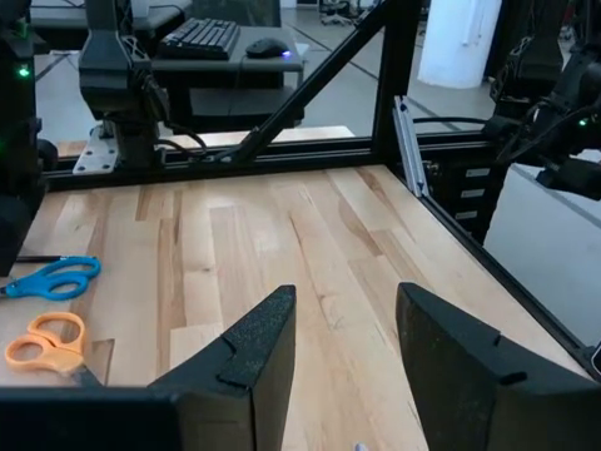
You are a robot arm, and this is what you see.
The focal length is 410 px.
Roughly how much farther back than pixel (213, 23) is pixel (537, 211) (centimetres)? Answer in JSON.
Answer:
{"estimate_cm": 93}
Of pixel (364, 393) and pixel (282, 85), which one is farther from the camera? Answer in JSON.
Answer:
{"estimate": "pixel (282, 85)"}
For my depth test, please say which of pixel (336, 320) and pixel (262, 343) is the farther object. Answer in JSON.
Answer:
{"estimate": "pixel (336, 320)"}
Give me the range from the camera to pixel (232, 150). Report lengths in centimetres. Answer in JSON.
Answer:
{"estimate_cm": 59}
